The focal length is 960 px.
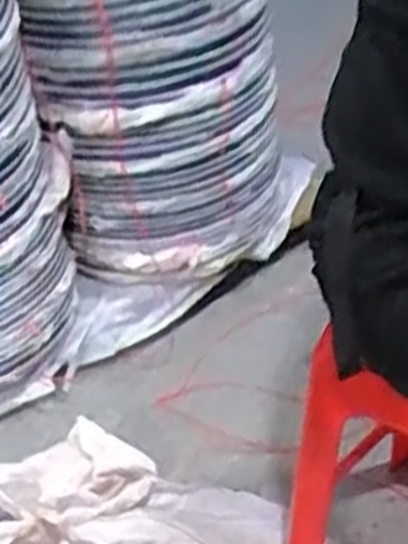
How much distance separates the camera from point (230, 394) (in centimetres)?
159.6

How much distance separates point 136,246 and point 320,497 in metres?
0.599

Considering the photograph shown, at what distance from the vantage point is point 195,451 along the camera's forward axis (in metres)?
1.527

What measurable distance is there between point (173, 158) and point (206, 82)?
121 mm

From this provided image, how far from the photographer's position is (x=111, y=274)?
1641 millimetres

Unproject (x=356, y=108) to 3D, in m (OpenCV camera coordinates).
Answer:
(0.133, -0.141, 0.871)

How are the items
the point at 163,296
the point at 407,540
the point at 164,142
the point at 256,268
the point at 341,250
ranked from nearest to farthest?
1. the point at 341,250
2. the point at 407,540
3. the point at 164,142
4. the point at 163,296
5. the point at 256,268

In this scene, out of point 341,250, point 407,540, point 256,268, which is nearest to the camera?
point 341,250

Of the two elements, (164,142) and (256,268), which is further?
(256,268)

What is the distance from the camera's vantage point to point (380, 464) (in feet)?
4.651

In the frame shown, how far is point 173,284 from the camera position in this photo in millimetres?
1662

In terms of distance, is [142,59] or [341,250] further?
[142,59]

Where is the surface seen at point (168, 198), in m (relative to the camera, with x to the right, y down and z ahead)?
(-0.055, -0.113, 1.521)

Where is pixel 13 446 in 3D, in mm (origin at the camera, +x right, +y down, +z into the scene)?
(-315, 288, 1560)

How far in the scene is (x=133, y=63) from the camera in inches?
53.22

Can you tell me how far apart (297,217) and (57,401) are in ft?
1.845

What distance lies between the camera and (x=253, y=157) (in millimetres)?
1501

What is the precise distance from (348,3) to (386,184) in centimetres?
113.2

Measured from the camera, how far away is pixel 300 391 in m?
1.548

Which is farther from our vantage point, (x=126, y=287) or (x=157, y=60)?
(x=126, y=287)

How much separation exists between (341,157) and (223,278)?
0.976m

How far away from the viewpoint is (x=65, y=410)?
5.227 feet

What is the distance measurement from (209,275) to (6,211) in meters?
0.468
